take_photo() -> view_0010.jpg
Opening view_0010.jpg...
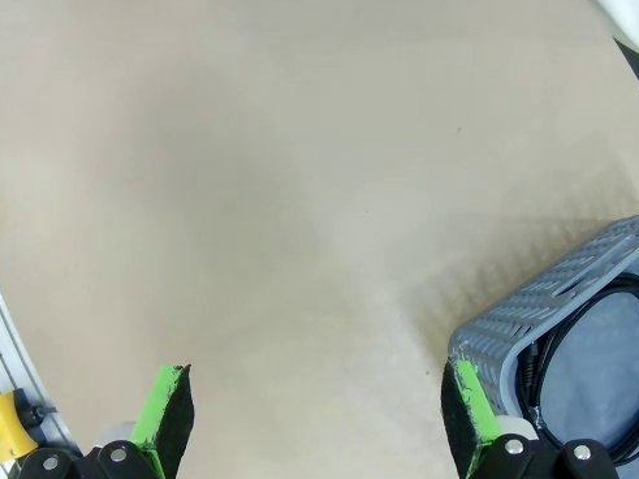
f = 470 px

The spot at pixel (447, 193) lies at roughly 35 cm from the camera.
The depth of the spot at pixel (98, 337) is 33 cm.
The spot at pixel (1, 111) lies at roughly 34 cm from the camera.
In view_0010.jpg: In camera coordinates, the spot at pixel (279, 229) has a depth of 34 cm.
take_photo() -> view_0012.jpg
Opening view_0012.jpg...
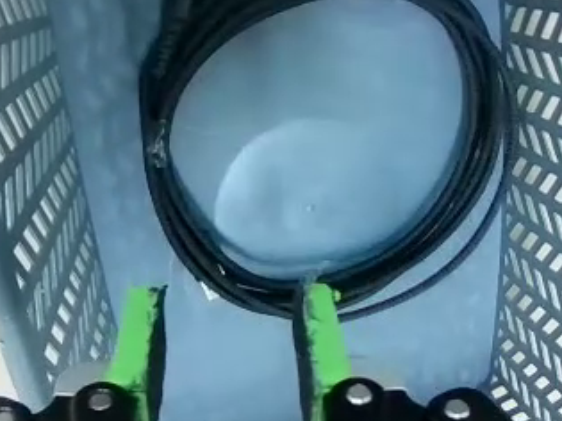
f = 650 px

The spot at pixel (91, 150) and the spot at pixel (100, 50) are 4 cm apart.
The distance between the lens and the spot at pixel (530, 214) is 29 cm.
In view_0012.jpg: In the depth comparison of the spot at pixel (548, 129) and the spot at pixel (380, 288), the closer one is the spot at pixel (548, 129).
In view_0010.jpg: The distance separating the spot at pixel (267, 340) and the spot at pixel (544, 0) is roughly 39 cm.
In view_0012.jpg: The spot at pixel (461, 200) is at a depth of 30 cm.
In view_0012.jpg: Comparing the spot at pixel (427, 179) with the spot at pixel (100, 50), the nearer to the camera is the spot at pixel (100, 50).
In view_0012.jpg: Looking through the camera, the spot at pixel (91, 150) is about 27 cm away.
